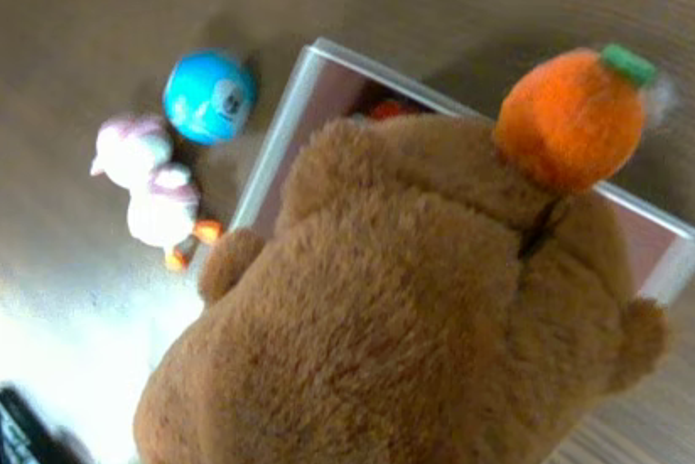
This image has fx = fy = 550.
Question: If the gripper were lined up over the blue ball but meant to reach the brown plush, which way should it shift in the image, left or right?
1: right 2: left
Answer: 1: right

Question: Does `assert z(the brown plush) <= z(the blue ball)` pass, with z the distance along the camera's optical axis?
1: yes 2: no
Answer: 1: yes

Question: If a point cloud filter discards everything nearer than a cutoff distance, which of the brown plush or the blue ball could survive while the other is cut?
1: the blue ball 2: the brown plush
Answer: 1: the blue ball

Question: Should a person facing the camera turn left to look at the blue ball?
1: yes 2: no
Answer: 2: no

